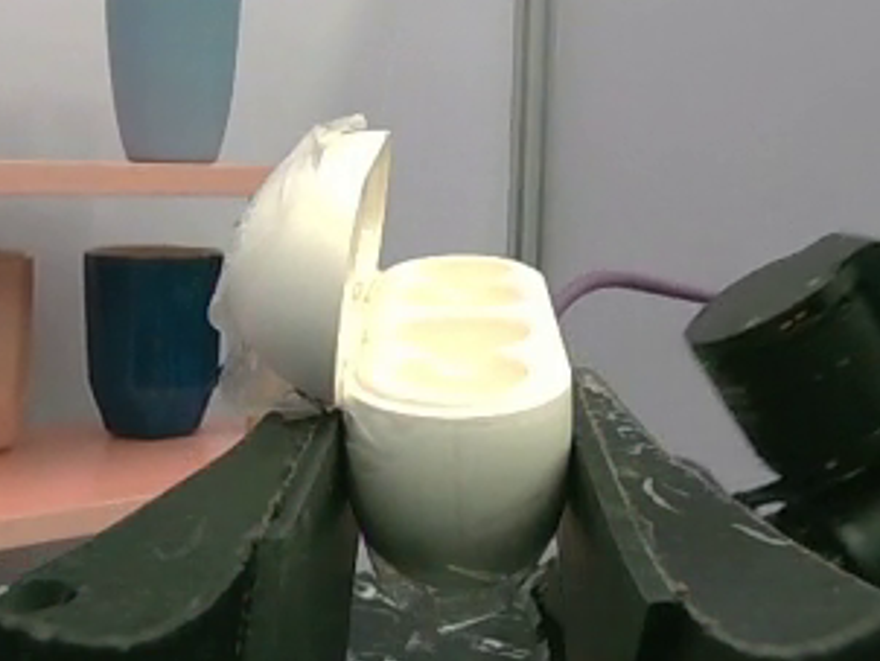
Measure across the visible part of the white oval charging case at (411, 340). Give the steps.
Actual size ≈ 4.9 cm
Edges: (302, 165), (541, 548)
Size in pixels = √((541 − 302)² + (548 − 165)²) = 451 px
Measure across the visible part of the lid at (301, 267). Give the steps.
Actual size ≈ 2.9 cm
Edges: (272, 370), (340, 132)
Size in pixels = √((340 − 272)² + (370 − 132)²) = 248 px
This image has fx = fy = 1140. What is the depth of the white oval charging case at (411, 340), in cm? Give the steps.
Depth = focal length × actual size ÷ size in pixels = 1140 × 4.9 ÷ 451 = 12.4 cm
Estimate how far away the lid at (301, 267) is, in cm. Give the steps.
Depth = focal length × actual size ÷ size in pixels = 1140 × 2.9 ÷ 248 = 13.3 cm
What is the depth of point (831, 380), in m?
0.322
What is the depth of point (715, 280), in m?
0.976
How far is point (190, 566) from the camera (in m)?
0.081
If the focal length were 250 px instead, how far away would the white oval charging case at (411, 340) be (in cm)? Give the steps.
Depth = focal length × actual size ÷ size in pixels = 250 × 4.9 ÷ 451 = 2.7 cm
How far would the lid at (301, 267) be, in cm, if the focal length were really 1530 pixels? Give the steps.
Depth = focal length × actual size ÷ size in pixels = 1530 × 2.9 ÷ 248 = 17.9 cm
